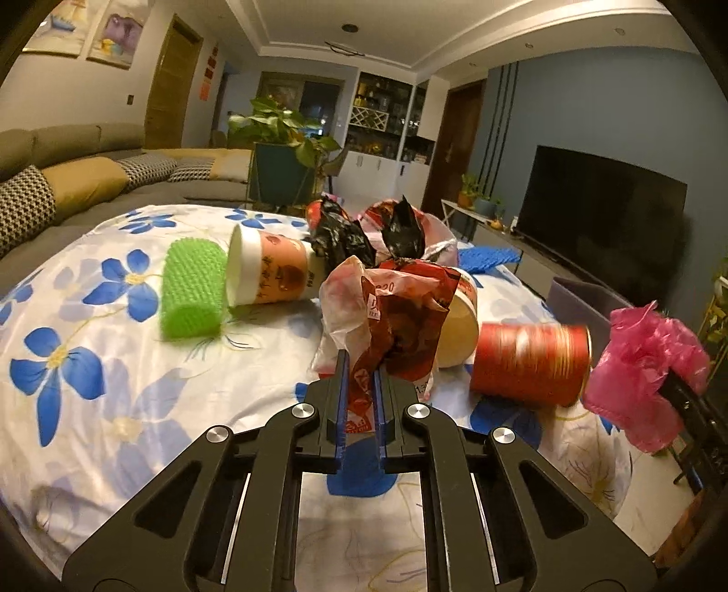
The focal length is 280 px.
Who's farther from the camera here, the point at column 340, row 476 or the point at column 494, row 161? The point at column 494, row 161
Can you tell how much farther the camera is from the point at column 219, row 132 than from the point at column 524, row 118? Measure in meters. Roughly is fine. 1.3 metres
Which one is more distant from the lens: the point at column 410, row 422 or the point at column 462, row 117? The point at column 462, row 117
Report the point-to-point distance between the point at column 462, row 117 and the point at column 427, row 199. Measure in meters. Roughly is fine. 1.5 metres
